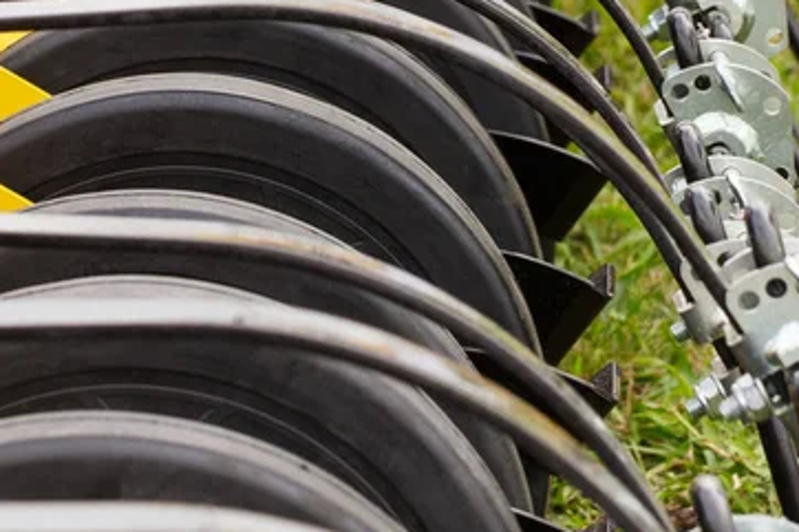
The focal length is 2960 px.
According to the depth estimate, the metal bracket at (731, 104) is 5.5 feet from the camera.
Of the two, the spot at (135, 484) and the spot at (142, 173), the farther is the spot at (142, 173).
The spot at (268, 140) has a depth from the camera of 5.0 feet.
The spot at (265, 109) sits 5.0 feet from the camera.
